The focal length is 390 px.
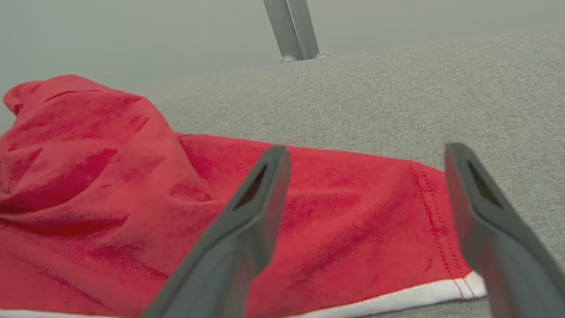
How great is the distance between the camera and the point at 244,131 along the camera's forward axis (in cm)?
31.5

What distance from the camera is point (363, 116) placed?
0.286 meters

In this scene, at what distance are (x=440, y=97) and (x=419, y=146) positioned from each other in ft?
0.195

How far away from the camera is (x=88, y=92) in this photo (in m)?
0.263

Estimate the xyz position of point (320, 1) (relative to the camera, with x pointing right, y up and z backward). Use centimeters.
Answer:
(6.4, 26.6, -64.2)

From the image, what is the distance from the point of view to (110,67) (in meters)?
0.841

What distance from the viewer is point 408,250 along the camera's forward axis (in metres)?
0.180

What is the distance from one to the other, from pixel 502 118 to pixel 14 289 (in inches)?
11.00

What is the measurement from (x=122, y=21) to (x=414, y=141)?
2.255 feet

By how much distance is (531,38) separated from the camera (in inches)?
12.66

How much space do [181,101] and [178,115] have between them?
0.094ft

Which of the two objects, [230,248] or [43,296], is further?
[43,296]

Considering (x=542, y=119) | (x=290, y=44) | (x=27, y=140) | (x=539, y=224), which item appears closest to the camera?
(x=539, y=224)

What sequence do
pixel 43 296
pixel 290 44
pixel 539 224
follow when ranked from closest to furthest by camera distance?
pixel 539 224, pixel 43 296, pixel 290 44

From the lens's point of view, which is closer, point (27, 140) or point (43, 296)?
point (43, 296)

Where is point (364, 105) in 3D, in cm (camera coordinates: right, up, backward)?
(6.4, 4.1, -29.6)

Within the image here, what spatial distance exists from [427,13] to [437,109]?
1.370 ft

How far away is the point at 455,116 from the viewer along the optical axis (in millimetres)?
255

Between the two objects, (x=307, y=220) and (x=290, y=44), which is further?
(x=290, y=44)

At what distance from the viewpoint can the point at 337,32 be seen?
0.672 metres

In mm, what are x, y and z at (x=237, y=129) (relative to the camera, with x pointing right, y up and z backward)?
(-34, 23, -320)

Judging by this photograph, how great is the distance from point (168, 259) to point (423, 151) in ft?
0.505

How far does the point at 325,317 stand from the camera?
0.587 ft
